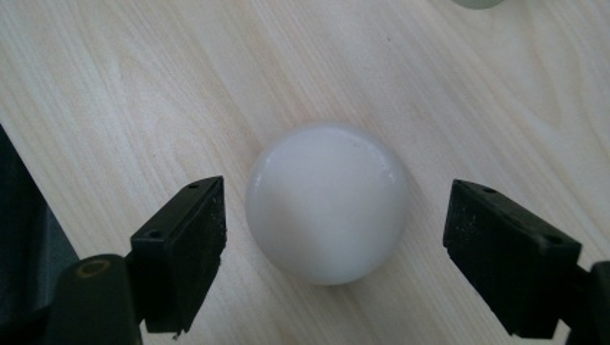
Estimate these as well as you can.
> If you measured from the camera, would the ball @ (328, 201) or pixel (251, 22) be closer?
The ball @ (328, 201)
> How far is the worktop @ (144, 86) from me, looking through this camera?
16 cm
> Which of pixel (429, 219) and pixel (163, 314) is the camera farther from?
Pixel (429, 219)
